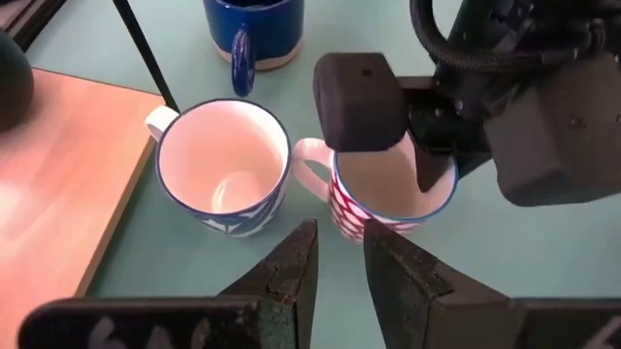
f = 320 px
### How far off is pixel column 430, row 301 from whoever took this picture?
About 6.0 cm

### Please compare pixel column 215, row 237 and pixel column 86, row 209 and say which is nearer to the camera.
Pixel column 86, row 209

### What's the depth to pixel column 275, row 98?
About 34.8 cm

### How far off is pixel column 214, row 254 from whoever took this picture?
About 27.9 cm

